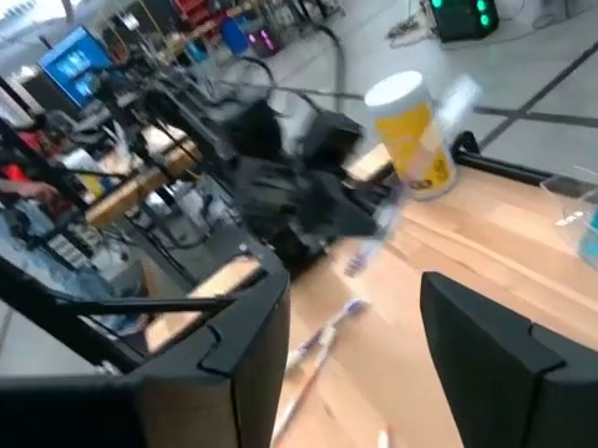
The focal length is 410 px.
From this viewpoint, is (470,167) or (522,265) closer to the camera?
(522,265)

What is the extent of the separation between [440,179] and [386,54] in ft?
12.294

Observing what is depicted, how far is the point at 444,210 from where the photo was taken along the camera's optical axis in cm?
70.8

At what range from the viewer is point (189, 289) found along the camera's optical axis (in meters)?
2.054

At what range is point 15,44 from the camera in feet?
14.839

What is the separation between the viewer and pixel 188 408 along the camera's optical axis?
4.3 centimetres

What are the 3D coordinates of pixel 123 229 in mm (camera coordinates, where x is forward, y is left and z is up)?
(1898, 800, -25)

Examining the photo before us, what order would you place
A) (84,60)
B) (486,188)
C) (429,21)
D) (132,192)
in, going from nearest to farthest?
1. (486,188)
2. (132,192)
3. (84,60)
4. (429,21)

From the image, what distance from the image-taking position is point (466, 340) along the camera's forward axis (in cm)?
7.9

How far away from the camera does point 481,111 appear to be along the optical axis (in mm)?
2449

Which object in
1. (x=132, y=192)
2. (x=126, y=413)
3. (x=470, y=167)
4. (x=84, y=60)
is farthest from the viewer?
(x=84, y=60)

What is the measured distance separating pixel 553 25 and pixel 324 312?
10.438ft

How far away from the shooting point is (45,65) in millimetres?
2980

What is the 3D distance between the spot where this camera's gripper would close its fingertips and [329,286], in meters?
0.614

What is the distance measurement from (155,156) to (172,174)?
5.66 inches

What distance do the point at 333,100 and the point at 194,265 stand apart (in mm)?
2194

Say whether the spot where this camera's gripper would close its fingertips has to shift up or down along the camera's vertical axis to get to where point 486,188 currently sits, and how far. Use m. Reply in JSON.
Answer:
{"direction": "up", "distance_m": 0.081}

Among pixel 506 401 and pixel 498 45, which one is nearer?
pixel 506 401

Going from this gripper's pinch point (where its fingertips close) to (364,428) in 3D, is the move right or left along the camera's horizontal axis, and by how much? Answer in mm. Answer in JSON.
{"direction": "right", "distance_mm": 64}

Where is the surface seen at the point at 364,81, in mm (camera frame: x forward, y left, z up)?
(3766, -620, 1345)

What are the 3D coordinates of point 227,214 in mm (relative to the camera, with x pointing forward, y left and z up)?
(2595, 450, 60)

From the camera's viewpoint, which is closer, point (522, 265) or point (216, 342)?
point (216, 342)

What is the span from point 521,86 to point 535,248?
231.2 centimetres

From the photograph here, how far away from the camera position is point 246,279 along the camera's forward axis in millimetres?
828

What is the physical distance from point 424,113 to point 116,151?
2033mm

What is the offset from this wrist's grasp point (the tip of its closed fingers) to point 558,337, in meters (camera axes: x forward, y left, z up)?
(-0.041, -0.028, -0.002)

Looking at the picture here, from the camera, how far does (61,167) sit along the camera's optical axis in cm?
189.9
